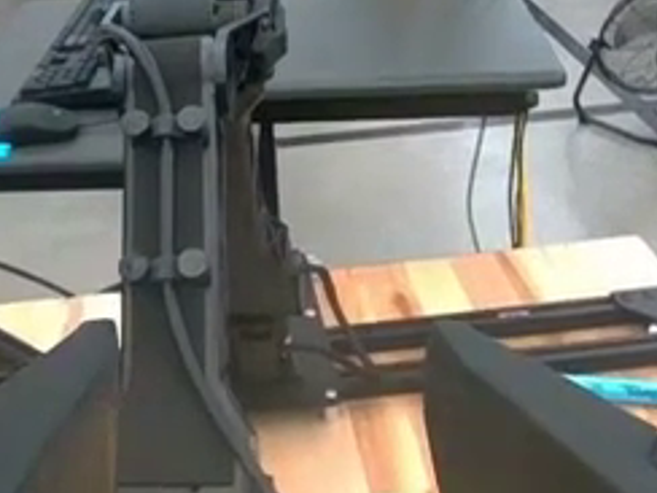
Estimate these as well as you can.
Please report the distance between the lens and the point at <407, 195>. (Unit: m) Answer in JSON. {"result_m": 2.64}
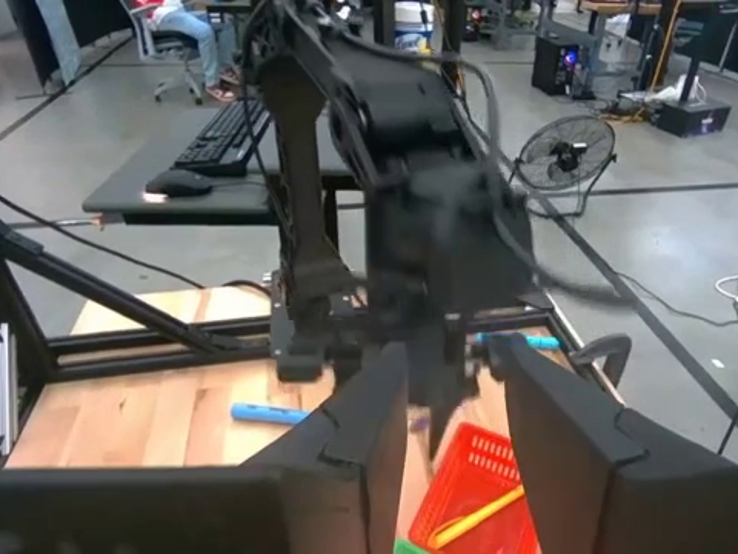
Please report the distance between the lens and the point at <29, 179>. (Unit: m) Answer in JSON. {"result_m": 3.26}
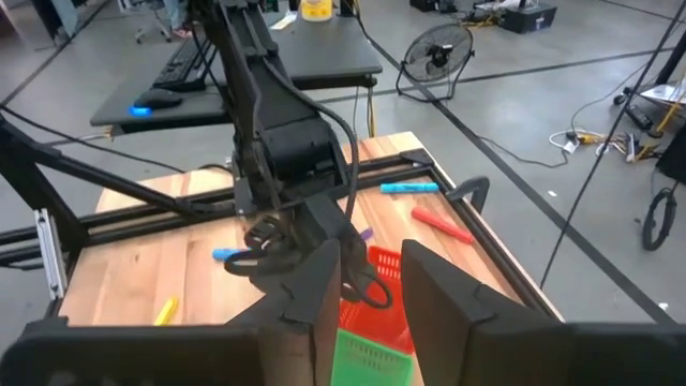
Please report the distance between the lens and the point at <645, 280>. (Unit: m) Answer in JSON. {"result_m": 1.54}
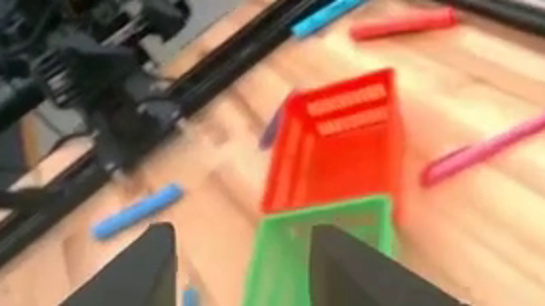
Please report the distance between the lens and the point at <163, 266>. (Unit: m) Answer in JSON. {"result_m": 0.09}
